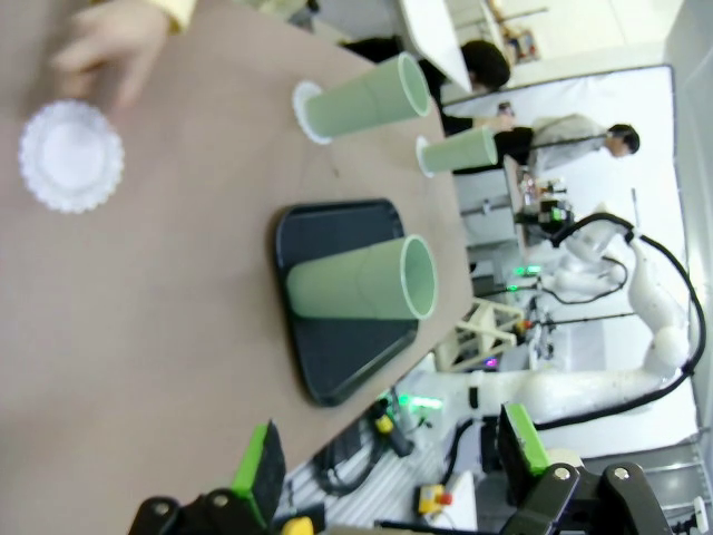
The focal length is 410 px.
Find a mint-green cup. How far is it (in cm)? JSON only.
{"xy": [380, 281], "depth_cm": 39.5}
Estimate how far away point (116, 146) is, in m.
0.303
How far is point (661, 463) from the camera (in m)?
2.927
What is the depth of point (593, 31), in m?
3.397
